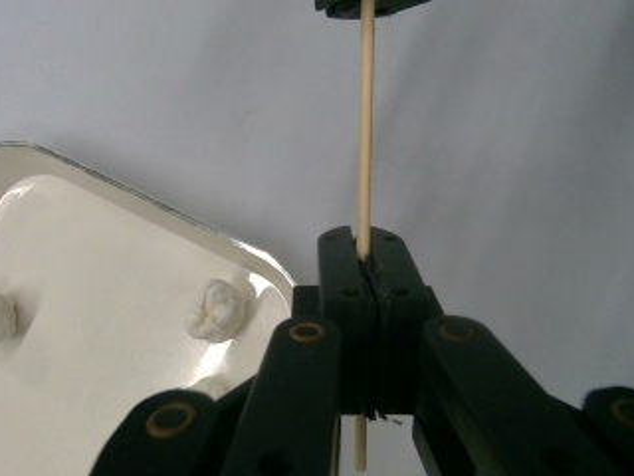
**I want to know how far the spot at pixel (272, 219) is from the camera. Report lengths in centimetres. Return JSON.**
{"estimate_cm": 16.5}

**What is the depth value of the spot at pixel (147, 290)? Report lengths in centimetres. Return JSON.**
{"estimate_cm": 16.4}

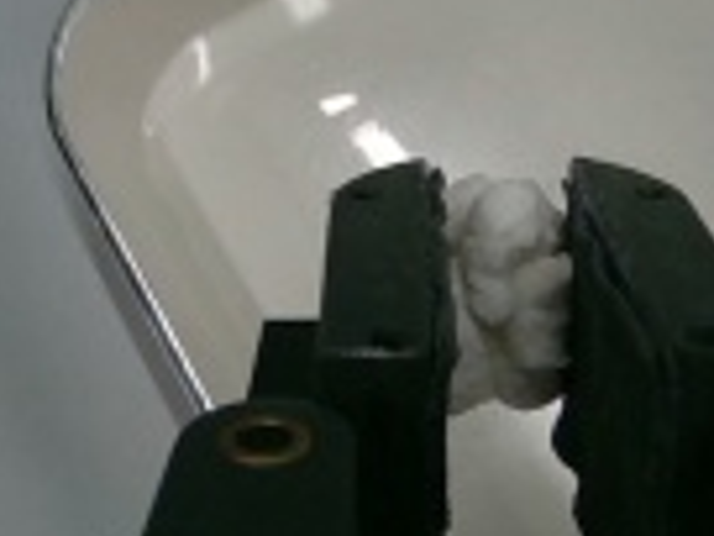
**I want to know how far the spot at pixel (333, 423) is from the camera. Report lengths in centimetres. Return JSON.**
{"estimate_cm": 7.0}

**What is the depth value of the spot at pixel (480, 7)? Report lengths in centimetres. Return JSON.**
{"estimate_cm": 17.4}

